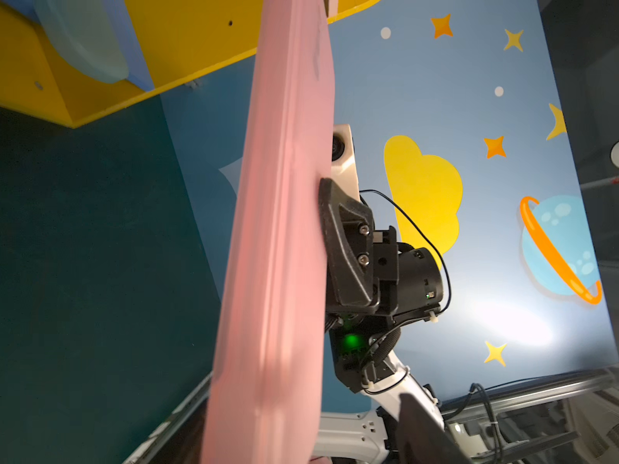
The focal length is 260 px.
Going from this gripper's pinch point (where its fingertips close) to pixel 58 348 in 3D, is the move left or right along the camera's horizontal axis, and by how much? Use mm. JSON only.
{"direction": "left", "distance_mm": 287}

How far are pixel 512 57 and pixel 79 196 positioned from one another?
0.93 m

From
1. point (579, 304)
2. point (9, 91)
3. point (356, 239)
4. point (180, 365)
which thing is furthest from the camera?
point (579, 304)

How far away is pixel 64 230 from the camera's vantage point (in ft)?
1.11

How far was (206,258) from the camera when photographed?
0.68 m

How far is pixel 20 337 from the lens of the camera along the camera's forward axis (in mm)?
259

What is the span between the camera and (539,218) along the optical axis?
650 millimetres

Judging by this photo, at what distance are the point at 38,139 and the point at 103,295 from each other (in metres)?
0.20

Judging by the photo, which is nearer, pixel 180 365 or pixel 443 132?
pixel 180 365

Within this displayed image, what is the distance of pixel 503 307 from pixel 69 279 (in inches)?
34.71

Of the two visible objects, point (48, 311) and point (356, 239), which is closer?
point (356, 239)

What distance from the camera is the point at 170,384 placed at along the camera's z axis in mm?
439

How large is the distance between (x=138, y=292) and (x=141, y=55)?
12.71 inches

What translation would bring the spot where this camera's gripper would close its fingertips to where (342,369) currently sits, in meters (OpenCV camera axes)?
(0.036, 0.084, 0.184)

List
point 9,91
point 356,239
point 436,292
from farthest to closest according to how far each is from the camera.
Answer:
point 9,91
point 436,292
point 356,239

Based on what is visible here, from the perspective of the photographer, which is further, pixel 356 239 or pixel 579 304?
pixel 579 304

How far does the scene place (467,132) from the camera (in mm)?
664

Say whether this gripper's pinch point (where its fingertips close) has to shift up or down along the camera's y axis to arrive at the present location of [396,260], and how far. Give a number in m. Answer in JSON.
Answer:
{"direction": "up", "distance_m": 0.035}

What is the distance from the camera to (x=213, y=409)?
7.6 cm

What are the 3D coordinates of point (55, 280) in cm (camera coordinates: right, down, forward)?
(-30.2, 5.4, 30.9)

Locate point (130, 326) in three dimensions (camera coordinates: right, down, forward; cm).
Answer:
(-27.5, 13.7, 39.3)

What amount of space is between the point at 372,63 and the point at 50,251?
0.73 metres

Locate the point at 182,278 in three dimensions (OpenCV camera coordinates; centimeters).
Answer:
(-27.4, 9.7, 56.0)

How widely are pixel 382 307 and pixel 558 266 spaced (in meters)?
0.72

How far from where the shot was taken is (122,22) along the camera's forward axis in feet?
1.11

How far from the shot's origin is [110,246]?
399 mm

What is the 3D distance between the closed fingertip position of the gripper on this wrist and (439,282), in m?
0.20
